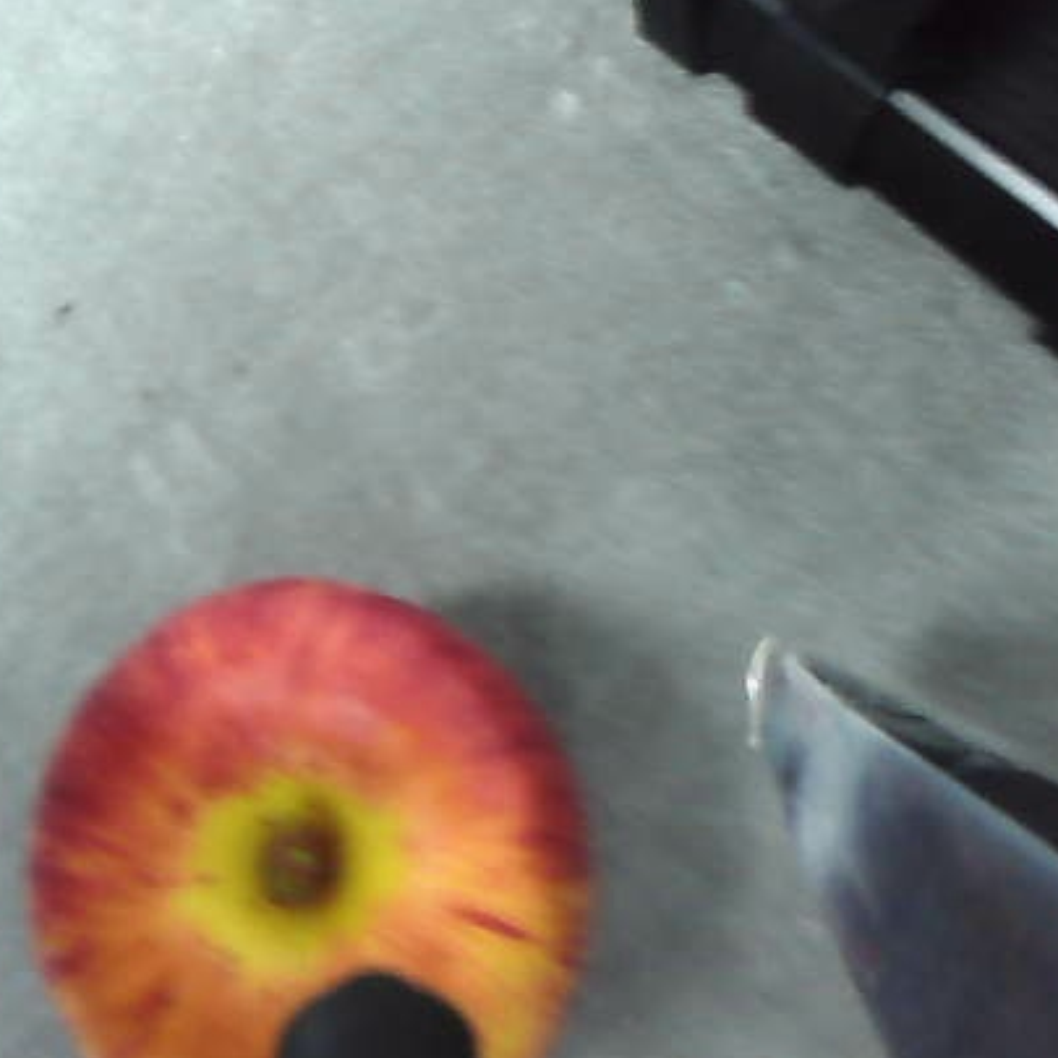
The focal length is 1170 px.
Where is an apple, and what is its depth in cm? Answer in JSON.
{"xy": [304, 790], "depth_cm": 12.9}
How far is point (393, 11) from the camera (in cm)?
23.4
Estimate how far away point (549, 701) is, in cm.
18.5
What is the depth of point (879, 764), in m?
0.109
